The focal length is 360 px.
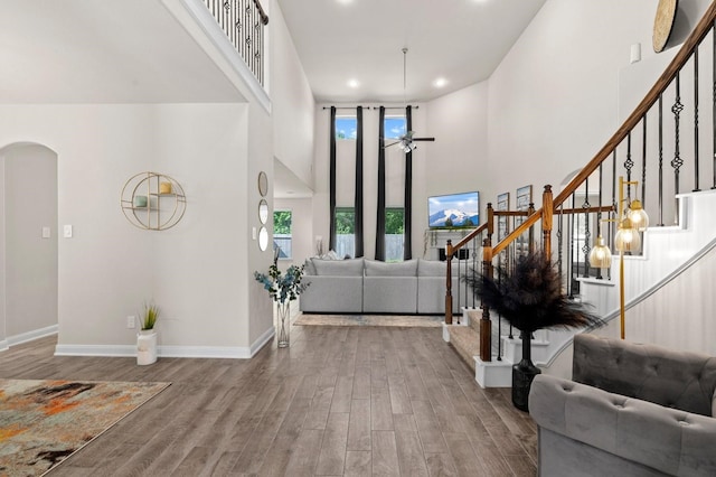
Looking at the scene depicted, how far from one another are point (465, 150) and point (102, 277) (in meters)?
8.05

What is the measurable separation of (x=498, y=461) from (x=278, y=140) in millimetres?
4705

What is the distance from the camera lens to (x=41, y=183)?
15.5 ft

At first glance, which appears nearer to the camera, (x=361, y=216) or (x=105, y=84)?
(x=105, y=84)

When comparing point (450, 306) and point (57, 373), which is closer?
point (57, 373)

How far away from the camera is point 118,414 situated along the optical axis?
262 centimetres

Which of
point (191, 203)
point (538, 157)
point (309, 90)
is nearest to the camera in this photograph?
point (191, 203)

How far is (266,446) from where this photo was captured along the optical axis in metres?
2.22

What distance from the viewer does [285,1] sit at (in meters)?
5.68

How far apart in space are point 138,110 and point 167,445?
3.40 m

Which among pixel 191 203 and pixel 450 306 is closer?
pixel 191 203

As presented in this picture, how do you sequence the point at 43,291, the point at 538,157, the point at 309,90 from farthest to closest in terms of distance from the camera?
the point at 309,90 > the point at 538,157 > the point at 43,291

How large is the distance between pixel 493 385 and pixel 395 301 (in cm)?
288

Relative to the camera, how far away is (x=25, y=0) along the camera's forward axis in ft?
7.21

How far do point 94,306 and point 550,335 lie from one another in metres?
4.59

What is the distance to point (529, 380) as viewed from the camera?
2.66 m

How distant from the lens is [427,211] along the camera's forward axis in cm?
984

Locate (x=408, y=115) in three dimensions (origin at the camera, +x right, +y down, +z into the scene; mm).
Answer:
(1391, -3348, 9914)

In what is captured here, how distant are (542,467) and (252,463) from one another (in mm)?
1509

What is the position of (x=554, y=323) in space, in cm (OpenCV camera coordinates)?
(138, 59, 255)

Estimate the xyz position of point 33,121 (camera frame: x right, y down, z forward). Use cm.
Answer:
(-358, -129, 399)

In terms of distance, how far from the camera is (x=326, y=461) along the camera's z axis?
2.06m

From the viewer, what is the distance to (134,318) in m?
3.96
